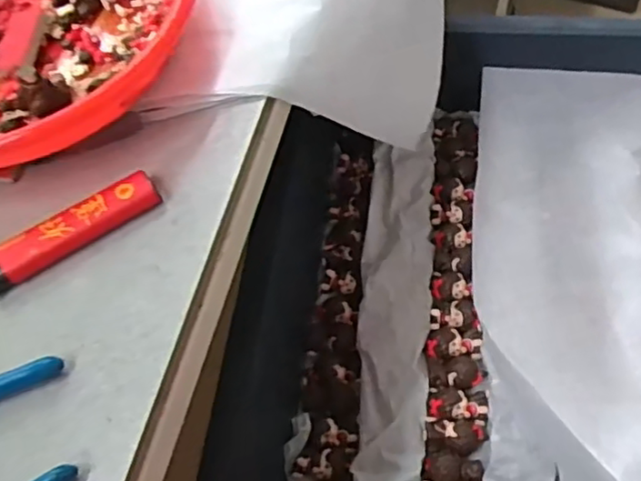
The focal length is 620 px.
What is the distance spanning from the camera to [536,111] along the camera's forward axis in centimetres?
52.8

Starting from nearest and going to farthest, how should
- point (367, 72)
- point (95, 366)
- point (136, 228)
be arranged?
1. point (95, 366)
2. point (136, 228)
3. point (367, 72)

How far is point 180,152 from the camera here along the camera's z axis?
32.0 cm

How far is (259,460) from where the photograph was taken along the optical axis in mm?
401

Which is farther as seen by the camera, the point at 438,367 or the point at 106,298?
the point at 438,367

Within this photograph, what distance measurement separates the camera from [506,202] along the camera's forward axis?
49.9 centimetres

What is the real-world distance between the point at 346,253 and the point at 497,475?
8.25 inches

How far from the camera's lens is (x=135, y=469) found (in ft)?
0.825

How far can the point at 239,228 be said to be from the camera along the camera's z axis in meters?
0.310

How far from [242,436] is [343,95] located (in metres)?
0.210

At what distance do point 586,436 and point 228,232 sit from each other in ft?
0.811

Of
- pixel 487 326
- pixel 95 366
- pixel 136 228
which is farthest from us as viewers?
pixel 487 326

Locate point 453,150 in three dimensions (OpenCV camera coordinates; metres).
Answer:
(0.123, -0.082, 0.553)

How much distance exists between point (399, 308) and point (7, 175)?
262mm

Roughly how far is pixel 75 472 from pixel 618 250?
391 millimetres

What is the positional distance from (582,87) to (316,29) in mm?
295

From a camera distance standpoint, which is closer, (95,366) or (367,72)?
(95,366)

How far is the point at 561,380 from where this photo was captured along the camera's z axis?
1.336ft

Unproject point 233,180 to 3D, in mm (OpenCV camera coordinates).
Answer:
(-37, -28, 305)

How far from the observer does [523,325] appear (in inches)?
17.08

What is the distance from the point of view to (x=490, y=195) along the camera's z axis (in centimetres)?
50.4

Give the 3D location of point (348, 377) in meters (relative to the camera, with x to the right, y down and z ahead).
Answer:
(0.024, 0.102, 0.468)

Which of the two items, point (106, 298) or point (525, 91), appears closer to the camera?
point (106, 298)
